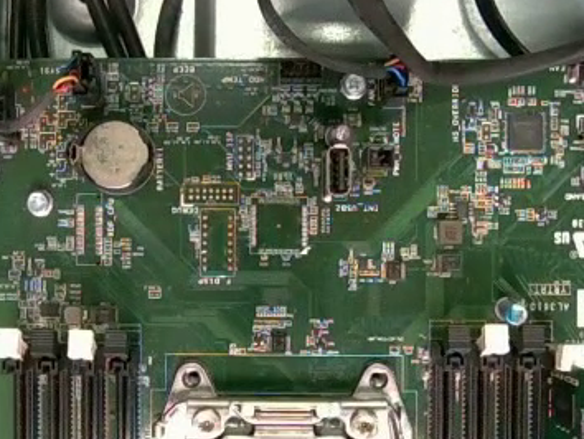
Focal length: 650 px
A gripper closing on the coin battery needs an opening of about 2 cm.
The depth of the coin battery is 19 cm.
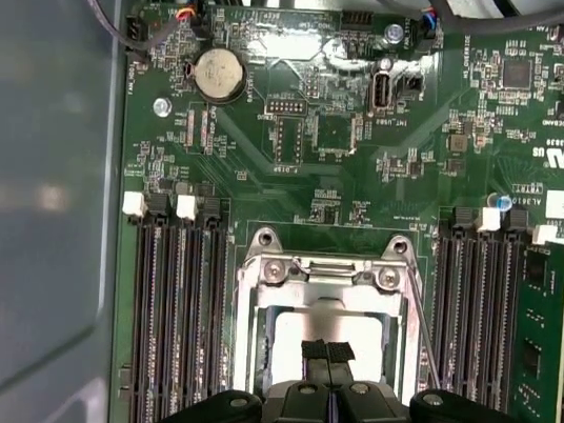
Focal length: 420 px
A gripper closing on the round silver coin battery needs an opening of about 2 cm.
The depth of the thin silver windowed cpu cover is 17 cm.
